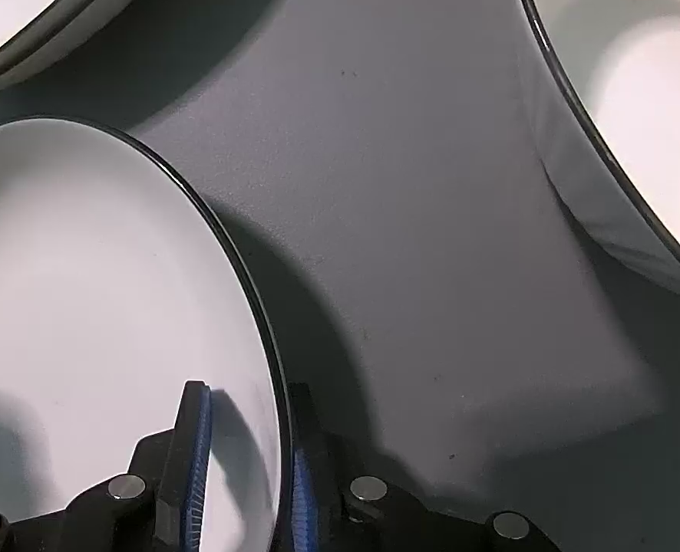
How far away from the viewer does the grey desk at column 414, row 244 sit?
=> ~5.1 in.
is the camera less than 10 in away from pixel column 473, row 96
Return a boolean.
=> True
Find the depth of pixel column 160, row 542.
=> ~2.5 in.
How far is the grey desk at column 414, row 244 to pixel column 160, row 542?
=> ~3.8 in.
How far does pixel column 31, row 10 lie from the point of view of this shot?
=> ~5.6 in.
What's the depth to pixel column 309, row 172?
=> ~5.2 in.
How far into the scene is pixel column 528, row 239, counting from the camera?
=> ~5.0 in.
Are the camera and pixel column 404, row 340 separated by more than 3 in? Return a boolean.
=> True
